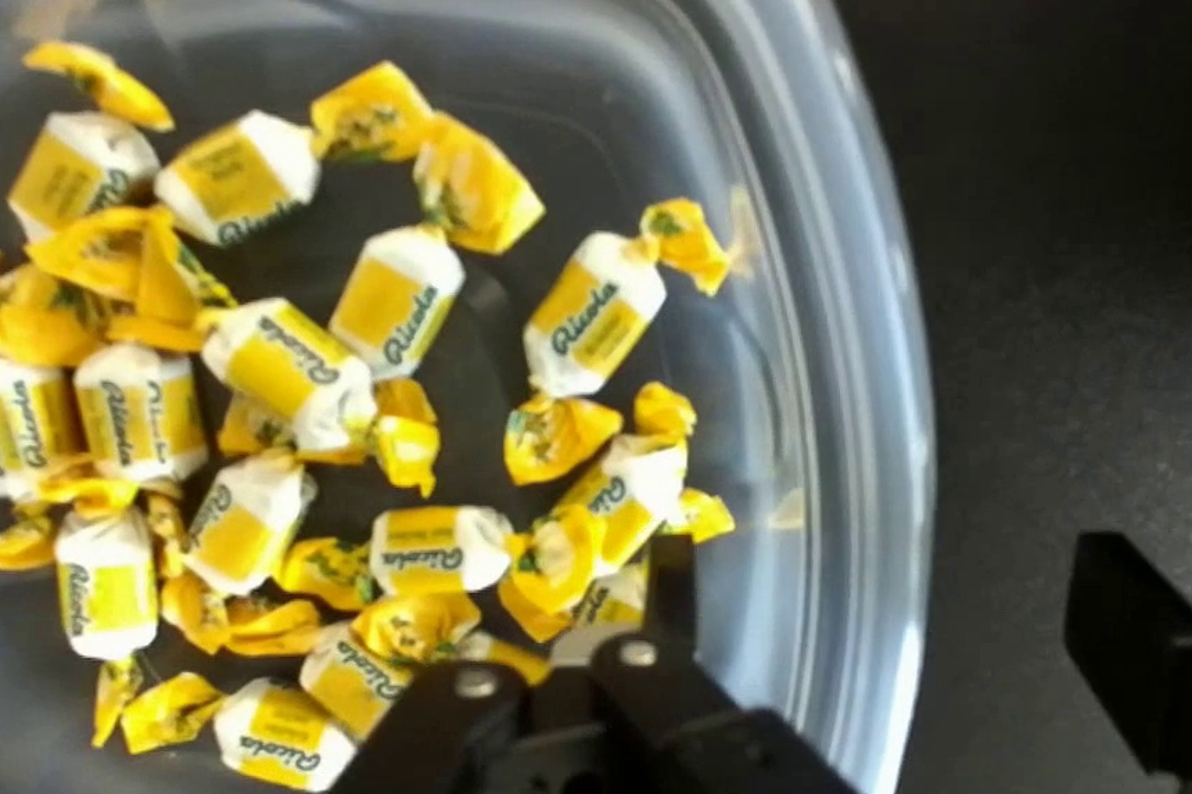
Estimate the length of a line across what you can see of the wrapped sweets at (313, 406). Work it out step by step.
Physical size: about 1.7 cm
Endpoints: (293, 438), (349, 350)
Apparent size = sqrt((349 - 293)^2 + (438 - 350)^2) = 104 px
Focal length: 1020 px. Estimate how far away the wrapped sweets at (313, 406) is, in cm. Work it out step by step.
Distance = focal length * physical size / apparent size = 1020 * 1.7 / 104 = 16.7 cm
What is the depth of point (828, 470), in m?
0.157
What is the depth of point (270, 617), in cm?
18.6
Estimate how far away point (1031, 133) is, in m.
0.176
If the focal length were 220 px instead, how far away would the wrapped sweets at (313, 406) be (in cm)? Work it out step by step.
Distance = focal length * physical size / apparent size = 220 * 1.7 / 104 = 3.6 cm
